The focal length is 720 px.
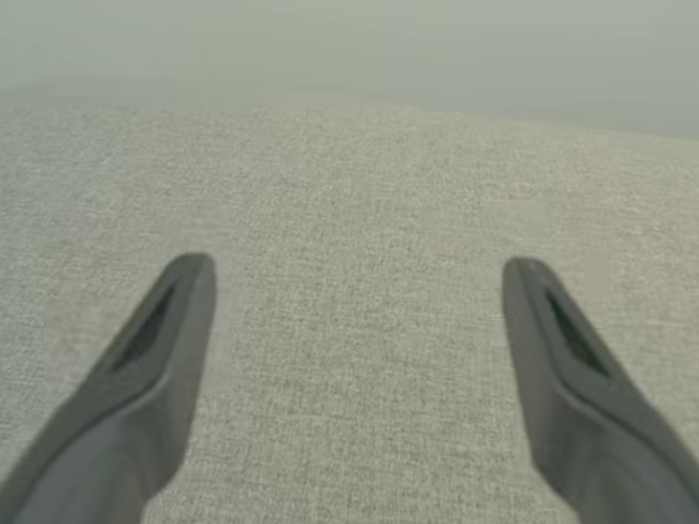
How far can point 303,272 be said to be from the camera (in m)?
0.302

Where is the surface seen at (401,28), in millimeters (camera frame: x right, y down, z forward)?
(55, -246, 744)

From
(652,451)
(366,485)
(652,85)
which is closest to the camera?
(652,451)

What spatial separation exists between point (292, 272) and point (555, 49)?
54.3 cm

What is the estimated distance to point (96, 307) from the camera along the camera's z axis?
0.279m

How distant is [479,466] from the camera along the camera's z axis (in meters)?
0.231

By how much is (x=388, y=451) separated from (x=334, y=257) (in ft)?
0.337

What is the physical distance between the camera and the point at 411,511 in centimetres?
21.8

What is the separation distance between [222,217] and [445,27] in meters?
0.490

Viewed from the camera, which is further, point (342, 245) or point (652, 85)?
point (652, 85)

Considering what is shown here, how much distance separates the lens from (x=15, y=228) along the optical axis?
1.058 feet

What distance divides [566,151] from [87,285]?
0.929 feet

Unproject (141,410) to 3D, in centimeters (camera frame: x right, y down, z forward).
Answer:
(-2.3, 1.6, 7.9)

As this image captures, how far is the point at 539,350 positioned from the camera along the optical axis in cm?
9.0

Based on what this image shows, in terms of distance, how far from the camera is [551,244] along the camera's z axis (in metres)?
0.333

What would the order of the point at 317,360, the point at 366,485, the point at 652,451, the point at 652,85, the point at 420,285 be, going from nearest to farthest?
the point at 652,451 < the point at 366,485 < the point at 317,360 < the point at 420,285 < the point at 652,85

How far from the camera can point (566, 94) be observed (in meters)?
0.761

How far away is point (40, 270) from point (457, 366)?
176 millimetres

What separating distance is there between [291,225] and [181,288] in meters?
0.236

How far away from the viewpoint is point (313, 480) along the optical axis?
223 mm

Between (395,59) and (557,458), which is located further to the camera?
(395,59)

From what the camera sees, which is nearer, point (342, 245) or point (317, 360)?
point (317, 360)

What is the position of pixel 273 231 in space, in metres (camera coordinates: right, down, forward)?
(-0.035, -0.015, 0.327)
